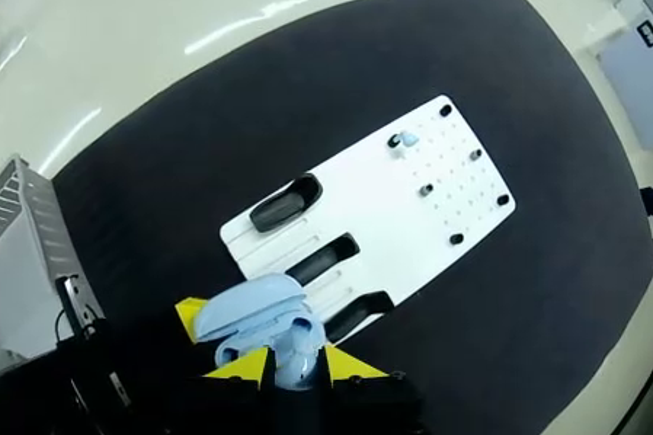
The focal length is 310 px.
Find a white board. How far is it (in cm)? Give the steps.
Location: (403, 227)
Endpoints: (331, 157), (412, 293)
Span in pixels = √((412 - 331)² + (293 - 157)²) = 158 px
Actual span ≈ 15.9 cm
Depth = focal length × actual span / span in pixels = 310 × 15.9 / 158 = 31.2 cm
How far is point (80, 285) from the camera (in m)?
0.28
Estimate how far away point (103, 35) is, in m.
0.32
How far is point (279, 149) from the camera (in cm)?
30.6
